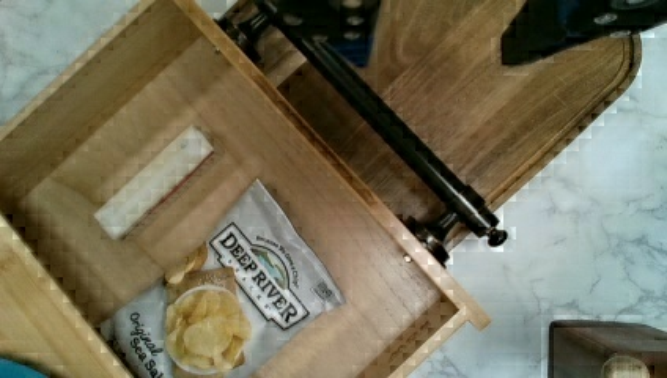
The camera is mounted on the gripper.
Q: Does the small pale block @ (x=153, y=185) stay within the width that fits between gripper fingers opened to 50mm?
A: yes
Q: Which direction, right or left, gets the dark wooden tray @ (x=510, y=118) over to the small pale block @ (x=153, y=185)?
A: left
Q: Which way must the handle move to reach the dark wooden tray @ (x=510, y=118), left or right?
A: right
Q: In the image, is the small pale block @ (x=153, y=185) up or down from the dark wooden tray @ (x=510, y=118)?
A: down
